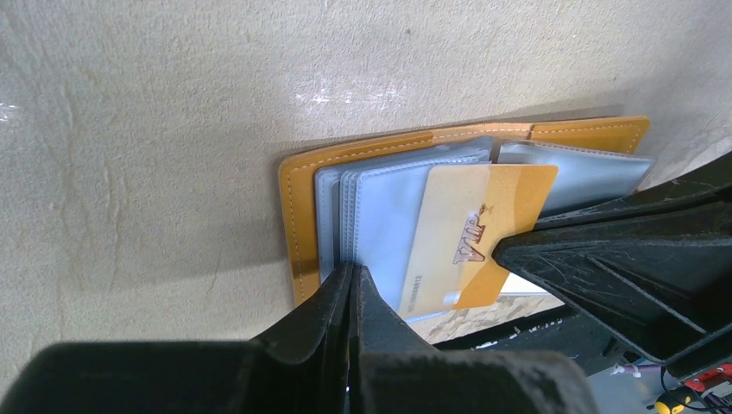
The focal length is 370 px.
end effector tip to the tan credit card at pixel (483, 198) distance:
0.06m
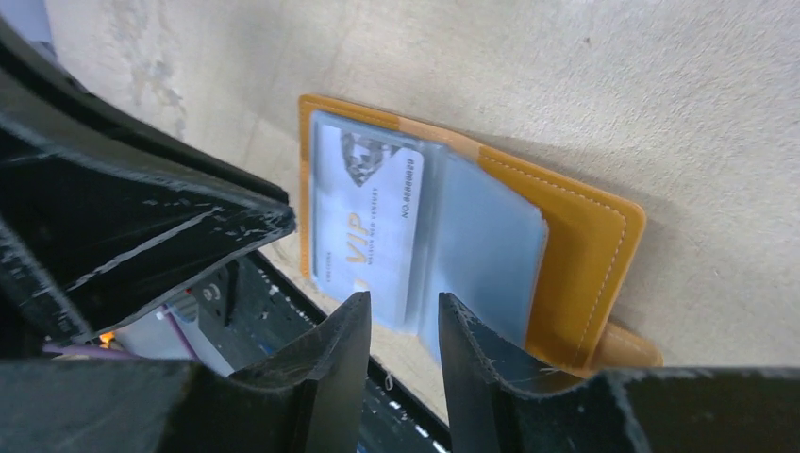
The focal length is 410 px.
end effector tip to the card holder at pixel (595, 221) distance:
0.07m
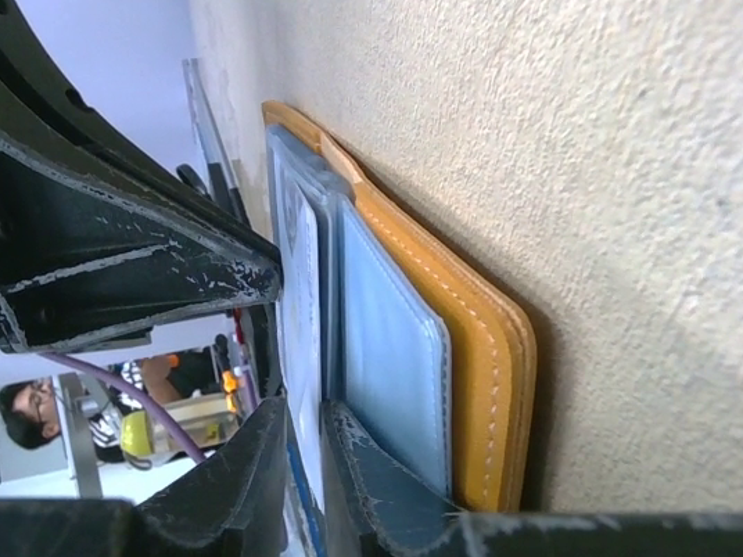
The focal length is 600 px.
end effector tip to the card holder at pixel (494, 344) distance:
0.08m
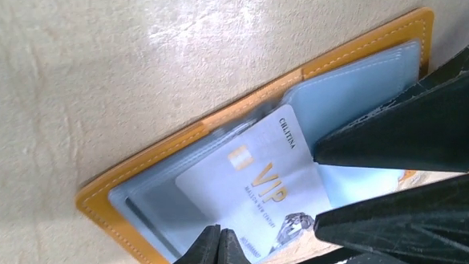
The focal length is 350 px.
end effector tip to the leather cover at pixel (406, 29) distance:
0.11m
